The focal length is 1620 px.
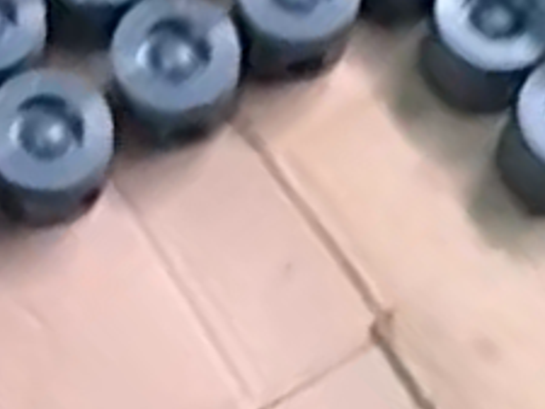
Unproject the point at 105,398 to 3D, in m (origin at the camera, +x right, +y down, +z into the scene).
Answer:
(-0.111, 0.129, 1.072)

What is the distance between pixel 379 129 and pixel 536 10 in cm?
13.8

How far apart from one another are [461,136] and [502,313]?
0.439 ft

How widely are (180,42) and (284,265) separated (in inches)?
6.59

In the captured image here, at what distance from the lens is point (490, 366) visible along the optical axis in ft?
3.549

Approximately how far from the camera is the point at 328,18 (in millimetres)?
1098

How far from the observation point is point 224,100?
1097mm

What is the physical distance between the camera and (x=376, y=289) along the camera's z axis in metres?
1.099

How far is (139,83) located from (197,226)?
0.112 m

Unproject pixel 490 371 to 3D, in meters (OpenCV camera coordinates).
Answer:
(0.143, 0.110, 1.080)

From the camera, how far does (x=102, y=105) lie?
1.089 meters

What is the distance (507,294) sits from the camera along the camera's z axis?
110.2 cm

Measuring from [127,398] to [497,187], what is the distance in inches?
11.57

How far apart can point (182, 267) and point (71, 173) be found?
0.364 ft

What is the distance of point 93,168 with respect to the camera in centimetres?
106.0

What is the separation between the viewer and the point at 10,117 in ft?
3.474

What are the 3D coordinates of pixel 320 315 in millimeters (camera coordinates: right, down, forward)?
(32, 75, 1092)

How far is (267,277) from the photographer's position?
1.104m
